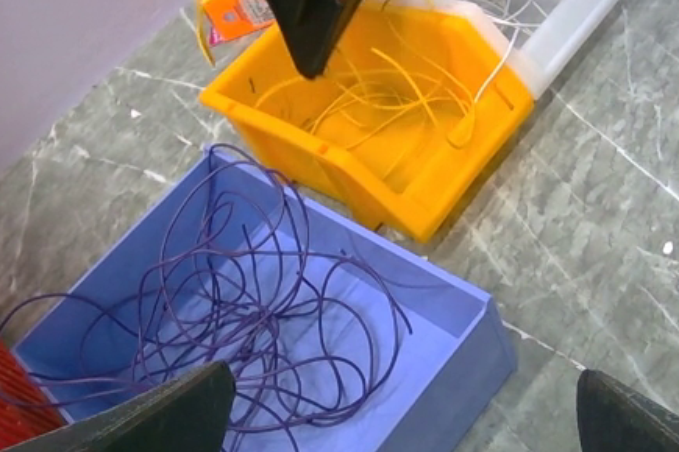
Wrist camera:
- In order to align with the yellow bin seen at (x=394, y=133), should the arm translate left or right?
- Left.
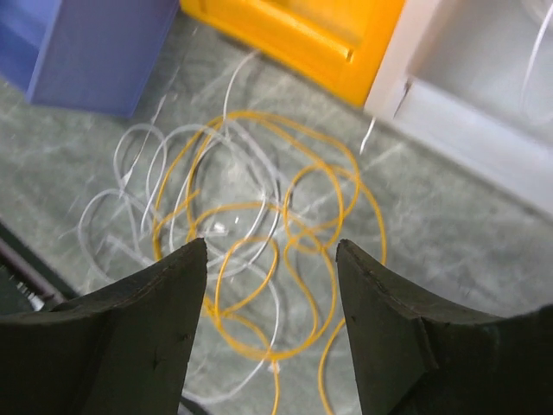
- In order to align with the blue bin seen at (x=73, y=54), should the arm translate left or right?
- Left.
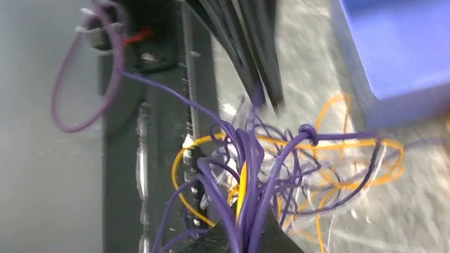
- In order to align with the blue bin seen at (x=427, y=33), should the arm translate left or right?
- Right.
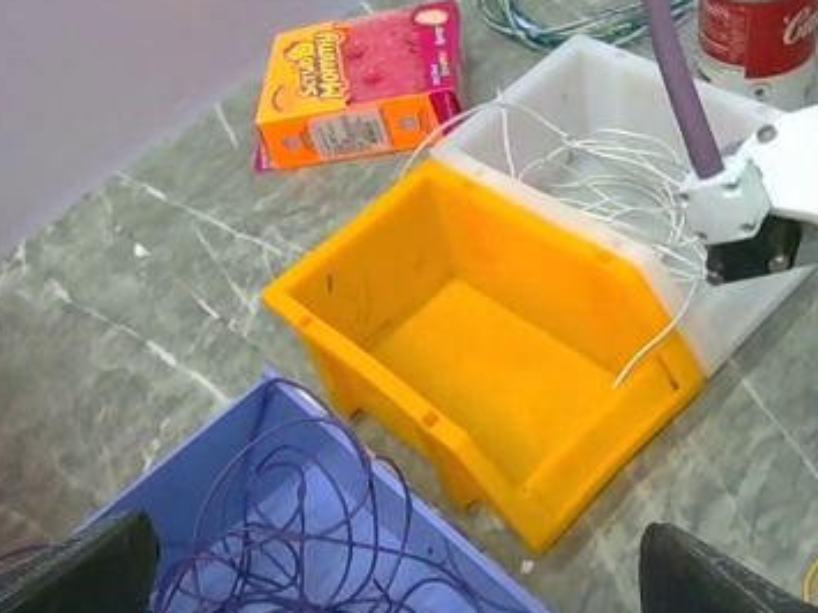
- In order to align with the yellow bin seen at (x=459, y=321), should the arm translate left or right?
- Right.
